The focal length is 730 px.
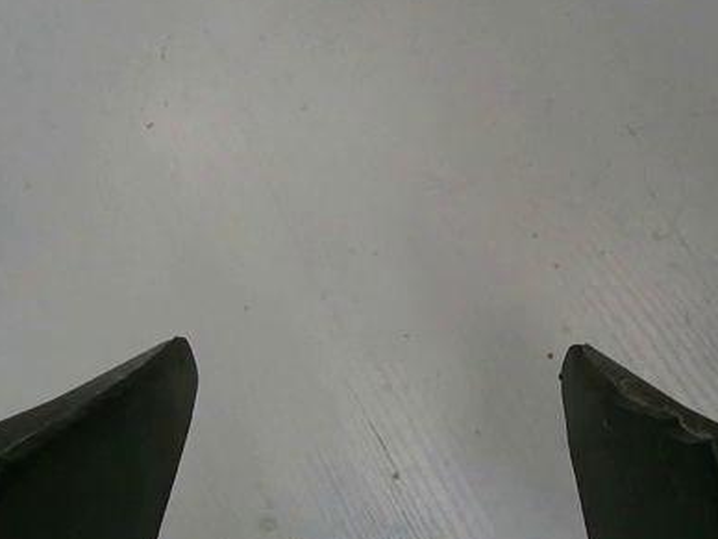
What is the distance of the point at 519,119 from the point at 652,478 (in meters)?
0.204

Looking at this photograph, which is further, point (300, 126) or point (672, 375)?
point (300, 126)

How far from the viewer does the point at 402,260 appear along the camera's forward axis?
0.283 metres

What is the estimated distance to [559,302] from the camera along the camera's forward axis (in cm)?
26.3

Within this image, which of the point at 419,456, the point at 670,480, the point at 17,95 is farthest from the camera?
the point at 17,95

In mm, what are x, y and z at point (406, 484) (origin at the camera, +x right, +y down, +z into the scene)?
(18, 80, 269)

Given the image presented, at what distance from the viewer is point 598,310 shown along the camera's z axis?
258 mm

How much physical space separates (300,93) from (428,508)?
17.5 cm

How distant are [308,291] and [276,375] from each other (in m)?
0.035

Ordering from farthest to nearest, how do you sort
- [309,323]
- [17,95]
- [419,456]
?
[17,95]
[309,323]
[419,456]

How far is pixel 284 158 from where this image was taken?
1.002 feet

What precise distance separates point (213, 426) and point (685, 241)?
19.5 centimetres

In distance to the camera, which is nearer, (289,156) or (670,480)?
(670,480)

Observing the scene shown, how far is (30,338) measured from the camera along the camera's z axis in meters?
0.328

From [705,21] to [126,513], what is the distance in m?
0.258

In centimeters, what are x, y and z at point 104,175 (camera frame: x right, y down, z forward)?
(-11.3, -4.2, 33.0)

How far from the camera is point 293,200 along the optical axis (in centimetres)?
30.1

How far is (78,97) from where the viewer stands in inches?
13.43

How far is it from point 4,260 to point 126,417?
0.840 ft

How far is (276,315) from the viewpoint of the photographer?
0.295m

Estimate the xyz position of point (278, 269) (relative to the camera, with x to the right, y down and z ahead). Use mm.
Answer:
(-32, 0, 298)

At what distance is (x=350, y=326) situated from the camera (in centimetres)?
28.5
